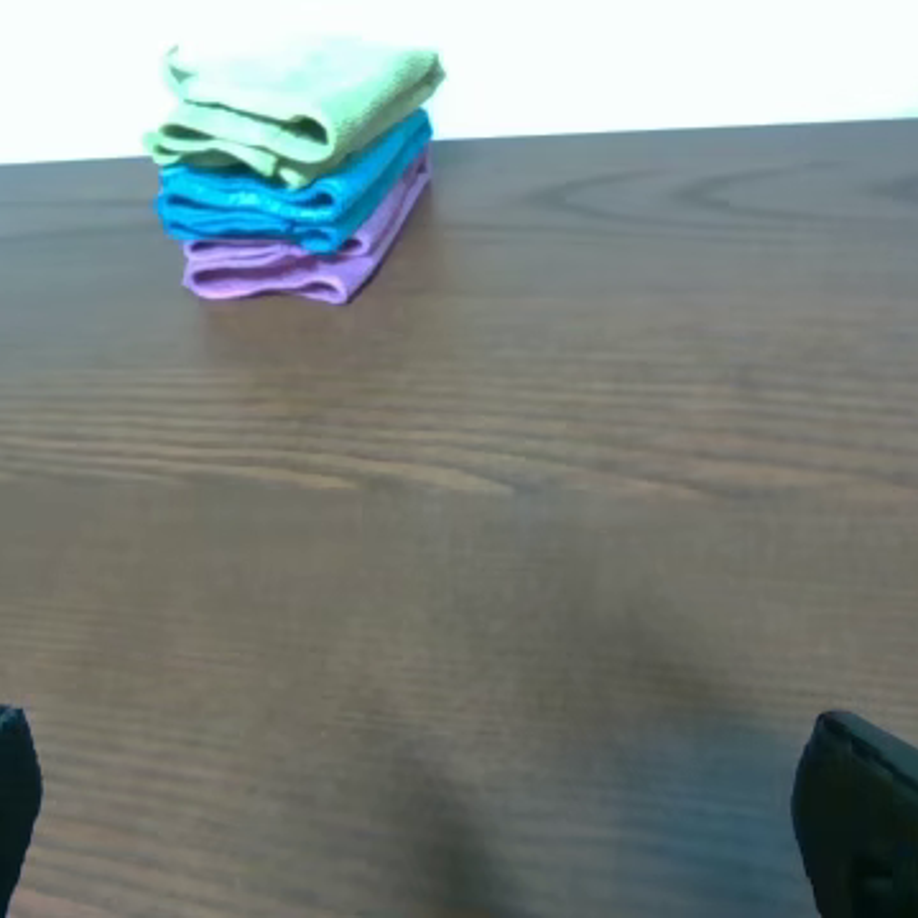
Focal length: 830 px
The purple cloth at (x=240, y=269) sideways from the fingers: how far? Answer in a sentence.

In the left-right direction, the purple cloth is displaced from the claw by 9.2 centimeters to the left.

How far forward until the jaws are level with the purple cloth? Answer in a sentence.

The approach-axis offset between the TCP and the purple cloth is 37.9 centimeters.

